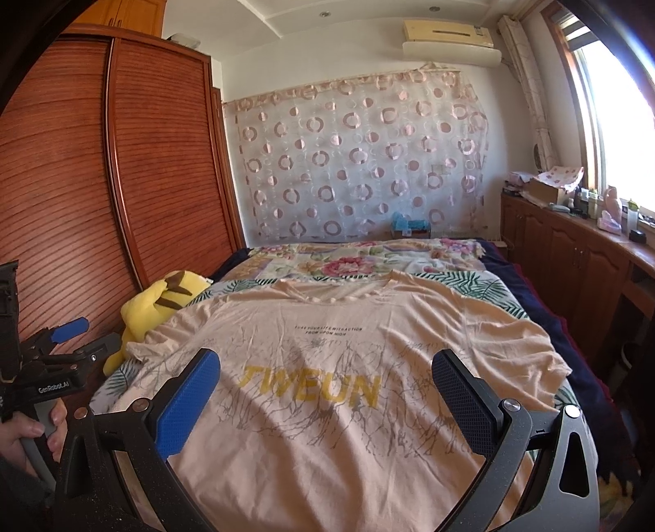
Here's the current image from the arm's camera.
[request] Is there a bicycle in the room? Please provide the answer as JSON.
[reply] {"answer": "no"}
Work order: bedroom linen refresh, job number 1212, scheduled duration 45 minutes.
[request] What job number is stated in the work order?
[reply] Job number 1212
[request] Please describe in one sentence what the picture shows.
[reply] The picture shows a bedroom in which a peach T-shirt with yellow lettering is spread out on a bed, with black gripper jaws with blue pads in the foreground, a wooden wardrobe on the left and a window on the right.
[request] Work out how far the spot at pixel x=175, y=343 is from the camera's viewpoint. Measure in millimetres.
[reply] 367 mm
[request] Which is nearest the camera out of the peach T-shirt seen at x=340, y=360 and the leaf-and-flower bedspread seen at x=360, y=258?
[reply] the peach T-shirt
[request] As seen in the photo, which lies farther from the camera: the circle-patterned curtain seen at x=360, y=164 or the spot at pixel x=470, y=334?
[reply] the circle-patterned curtain seen at x=360, y=164
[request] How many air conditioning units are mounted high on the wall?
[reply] There is one air conditioning unit on the wall.
